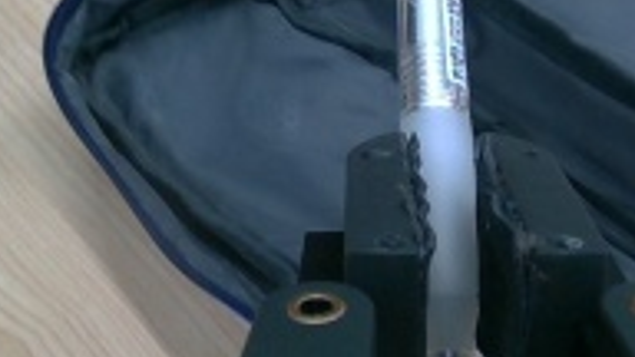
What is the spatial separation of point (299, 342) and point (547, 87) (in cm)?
17.3

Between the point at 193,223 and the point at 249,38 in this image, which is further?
the point at 249,38

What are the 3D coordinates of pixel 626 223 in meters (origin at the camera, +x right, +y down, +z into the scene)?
(0.096, 0.014, 0.215)

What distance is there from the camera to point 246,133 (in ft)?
0.796

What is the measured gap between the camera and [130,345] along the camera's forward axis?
21.8 cm

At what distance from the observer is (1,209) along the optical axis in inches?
9.78

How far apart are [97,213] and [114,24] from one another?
64 millimetres

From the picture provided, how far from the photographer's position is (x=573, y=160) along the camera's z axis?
0.223 meters

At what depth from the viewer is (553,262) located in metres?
0.074

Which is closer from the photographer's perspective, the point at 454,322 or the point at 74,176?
the point at 454,322

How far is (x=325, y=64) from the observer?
10.19 inches

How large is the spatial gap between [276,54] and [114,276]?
95 mm

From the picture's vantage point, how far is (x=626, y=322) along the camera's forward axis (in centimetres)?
6.8

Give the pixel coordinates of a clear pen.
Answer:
(424, 18)

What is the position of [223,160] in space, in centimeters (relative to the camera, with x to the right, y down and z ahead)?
(-3.0, -0.6, 23.7)

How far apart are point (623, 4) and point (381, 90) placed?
8.7 cm

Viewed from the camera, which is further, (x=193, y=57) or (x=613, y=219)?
(x=193, y=57)

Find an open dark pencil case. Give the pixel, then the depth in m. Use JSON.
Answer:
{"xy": [233, 87], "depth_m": 0.254}

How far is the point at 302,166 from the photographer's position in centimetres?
23.5
